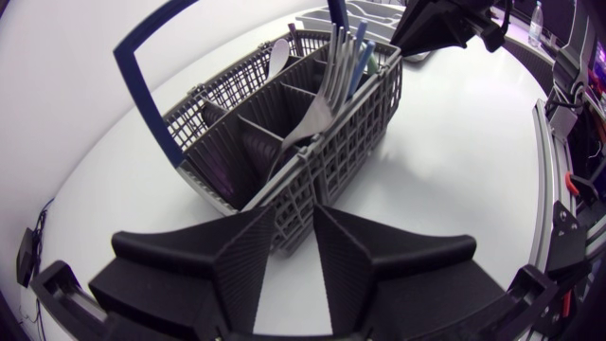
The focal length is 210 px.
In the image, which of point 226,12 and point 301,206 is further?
point 226,12

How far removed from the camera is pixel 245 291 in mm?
62

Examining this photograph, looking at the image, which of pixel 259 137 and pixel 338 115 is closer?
pixel 338 115

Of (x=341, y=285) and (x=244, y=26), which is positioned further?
(x=244, y=26)

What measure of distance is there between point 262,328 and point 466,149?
0.323 metres

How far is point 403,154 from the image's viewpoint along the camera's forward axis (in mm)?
241

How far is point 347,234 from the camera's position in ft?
0.197

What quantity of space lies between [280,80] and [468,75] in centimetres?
42.4

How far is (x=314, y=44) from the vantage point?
0.255 meters

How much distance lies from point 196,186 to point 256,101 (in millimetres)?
84

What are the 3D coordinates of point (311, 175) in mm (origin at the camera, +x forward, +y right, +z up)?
(136, 11, -13)

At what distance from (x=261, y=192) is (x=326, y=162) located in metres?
0.051

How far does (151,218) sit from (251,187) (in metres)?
0.175

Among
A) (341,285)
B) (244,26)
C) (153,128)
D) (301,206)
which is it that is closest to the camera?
(341,285)

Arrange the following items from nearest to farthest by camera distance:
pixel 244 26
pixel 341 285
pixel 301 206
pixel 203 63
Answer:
pixel 341 285
pixel 301 206
pixel 203 63
pixel 244 26

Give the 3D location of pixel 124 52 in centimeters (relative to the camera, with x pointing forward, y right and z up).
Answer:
(7.5, -8.6, 5.2)

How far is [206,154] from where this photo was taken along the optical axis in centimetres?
15.9

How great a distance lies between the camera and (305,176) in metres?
0.132

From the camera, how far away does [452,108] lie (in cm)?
27.5

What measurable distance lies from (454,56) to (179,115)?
57.9cm

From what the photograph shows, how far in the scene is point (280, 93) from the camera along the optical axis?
0.186 meters

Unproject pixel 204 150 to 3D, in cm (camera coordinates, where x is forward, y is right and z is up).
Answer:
(15.6, -7.0, 0.4)

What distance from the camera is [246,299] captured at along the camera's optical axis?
0.205 feet
